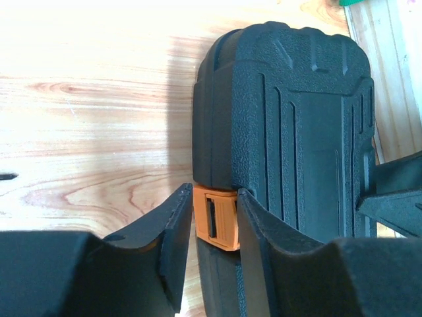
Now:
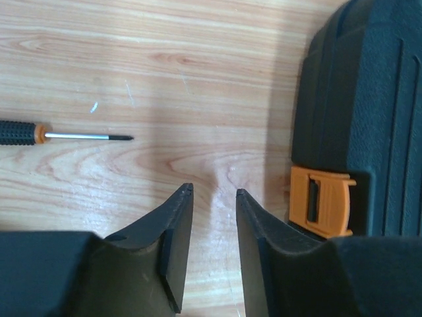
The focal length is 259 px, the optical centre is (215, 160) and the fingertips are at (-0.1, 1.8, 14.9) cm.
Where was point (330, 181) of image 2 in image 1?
[221, 199]
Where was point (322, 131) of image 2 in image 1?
[210, 153]
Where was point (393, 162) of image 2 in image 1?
[270, 178]
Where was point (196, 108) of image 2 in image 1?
[88, 137]
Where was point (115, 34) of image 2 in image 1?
out of view
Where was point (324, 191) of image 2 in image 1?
[218, 208]
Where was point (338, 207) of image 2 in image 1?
[229, 222]
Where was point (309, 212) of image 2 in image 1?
[210, 229]
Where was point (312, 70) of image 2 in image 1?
[200, 96]
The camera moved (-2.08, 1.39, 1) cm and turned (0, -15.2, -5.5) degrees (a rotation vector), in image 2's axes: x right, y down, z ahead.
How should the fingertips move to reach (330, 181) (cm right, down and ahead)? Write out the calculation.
In image 1: (221, 199)
Lens distortion: small
Corrected for the turn = (221, 199) rotated by (0, 15.2, 5.5) degrees = (288, 204)
Shift in x = 288 − 330 = -42 px
Pixels from centre = 288 − 215 = 73 px
Depth = (focal length × move right − pixels from centre × move ahead) ÷ shift = (259 × (-2.08) − 73 × 1) ÷ (-42) = (-538.72 − 73) ÷ (-42) = -611.72 ÷ (-42) = 14.6 cm
Right of the camera = (x − centre x) × depth ÷ focal length = (330 − 215) × 14.6 ÷ 259 = 6.5 cm
Down from the camera = (y − centre y) × depth ÷ focal length = (181 − 160) × 14.6 ÷ 259 = 1.2 cm
Offset = (right, down, depth) − fingertips = (6.5, 1.2, 14.6) − (-0.1, 1.8, 14.9) = (6.6, -0.6, -0.3) cm
Between the fingers? no
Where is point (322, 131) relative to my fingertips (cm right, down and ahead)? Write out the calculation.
In image 1: (210, 153)
Lens distortion: small
Corrected for the turn = (210, 153) rotated by (0, 15.2, 5.5) degrees = (281, 156)
Shift in x = 281 − 322 = -41 px
Pixels from centre = 281 − 215 = 66 px
Depth = (focal length × move right − pixels from centre × move ahead) ÷ shift = (259 × (-2.08) − 66 × 1) ÷ (-41) = (-538.72 − 66) ÷ (-41) = -604.72 ÷ (-41) = 14.7 cm
Right of the camera = (x − centre x) × depth ÷ focal length = (322 − 215) × 14.7 ÷ 259 = 6.1 cm
Down from the camera = (y − centre y) × depth ÷ focal length = (131 − 160) × 14.7 ÷ 259 = -1.6 cm
Offset = (right, down, depth) − fingertips = (6.1, -1.6, 14.7) − (-0.1, 1.8, 14.9) = (6.2, -3.4, -0.2) cm
Between the fingers? no
